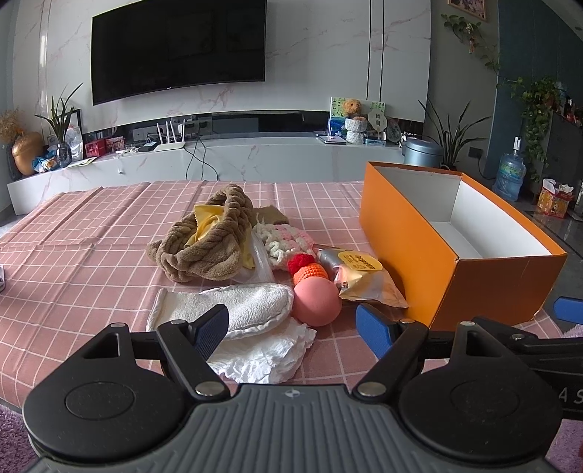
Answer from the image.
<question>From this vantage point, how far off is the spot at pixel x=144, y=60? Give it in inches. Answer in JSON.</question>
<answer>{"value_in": 52.0}</answer>
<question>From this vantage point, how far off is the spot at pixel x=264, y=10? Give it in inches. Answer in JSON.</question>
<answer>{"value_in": 49.4}</answer>
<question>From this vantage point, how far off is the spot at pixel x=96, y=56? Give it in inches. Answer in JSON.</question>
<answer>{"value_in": 47.7}</answer>
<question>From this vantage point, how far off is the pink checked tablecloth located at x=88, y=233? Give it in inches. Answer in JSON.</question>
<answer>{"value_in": 18.0}</answer>
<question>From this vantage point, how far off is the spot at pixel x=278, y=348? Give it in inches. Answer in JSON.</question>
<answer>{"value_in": 8.8}</answer>
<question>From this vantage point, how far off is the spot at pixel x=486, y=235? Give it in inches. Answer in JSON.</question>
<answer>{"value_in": 15.9}</answer>
